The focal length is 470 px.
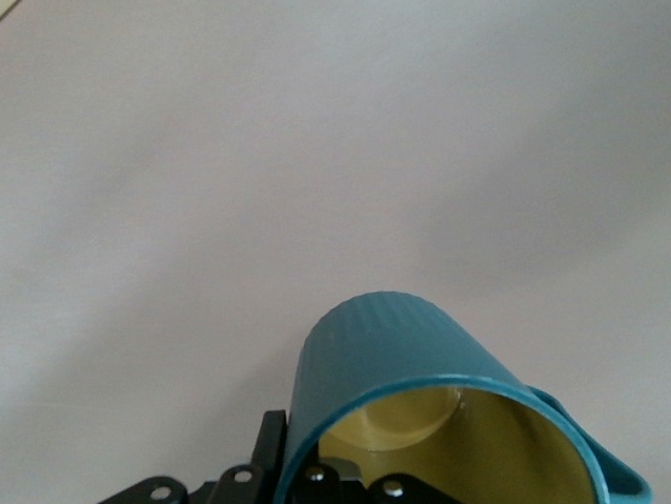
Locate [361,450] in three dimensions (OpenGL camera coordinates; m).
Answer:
(0.011, -0.084, -0.197)

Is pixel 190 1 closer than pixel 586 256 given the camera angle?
Yes

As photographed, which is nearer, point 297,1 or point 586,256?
point 297,1

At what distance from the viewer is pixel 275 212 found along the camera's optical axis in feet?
1.141

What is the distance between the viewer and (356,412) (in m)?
0.199

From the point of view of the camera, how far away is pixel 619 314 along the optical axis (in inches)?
14.86

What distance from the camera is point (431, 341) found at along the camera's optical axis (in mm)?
141

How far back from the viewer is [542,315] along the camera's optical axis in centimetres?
37.5

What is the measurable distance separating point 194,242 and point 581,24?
0.319m

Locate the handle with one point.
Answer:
[621, 493]

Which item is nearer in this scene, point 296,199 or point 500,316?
point 296,199

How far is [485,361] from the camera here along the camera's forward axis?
134 millimetres

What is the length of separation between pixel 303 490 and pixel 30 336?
1.095 feet

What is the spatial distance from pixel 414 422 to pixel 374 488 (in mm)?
95

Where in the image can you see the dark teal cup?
(405, 349)

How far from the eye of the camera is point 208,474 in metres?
0.384

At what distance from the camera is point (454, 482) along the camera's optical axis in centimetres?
17.3

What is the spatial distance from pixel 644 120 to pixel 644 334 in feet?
0.551

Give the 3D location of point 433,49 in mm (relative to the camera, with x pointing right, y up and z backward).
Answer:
(68, 143, -335)
